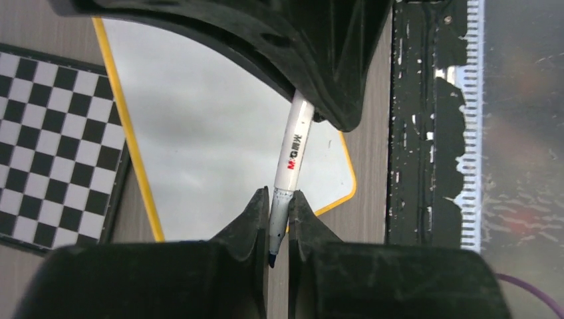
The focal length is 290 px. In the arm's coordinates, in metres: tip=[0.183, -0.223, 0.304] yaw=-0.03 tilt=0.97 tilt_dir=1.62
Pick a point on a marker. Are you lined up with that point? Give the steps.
Marker: at (292, 149)
Where the gripper would land if lowered vertically: (301, 190)
Error right in the image ≈ 0.010 m (measured in the arm's xy plane; from this camera angle, the point appears left of the landing spot)
Error up in the image ≈ 0.020 m
Image right, in the arm's axes = (cos(yaw), sin(yaw)) = (cos(-0.03), sin(-0.03)) = (1.000, -0.030)
Image up, in the arm's axes = (-sin(yaw), cos(yaw)) = (0.030, 1.000)
Move = error right * image right + error up * image up = 0.010 * (1.000, -0.030) + 0.020 * (0.030, 1.000) = (0.011, 0.020) m
New position = tip + move = (0.183, -0.223) + (0.011, 0.020) = (0.194, -0.203) m
Distance to move = sqrt(0.011^2 + 0.020^2) = 0.023 m
Lined up (within 0.02 m)? 0.023 >= 0.02, so no
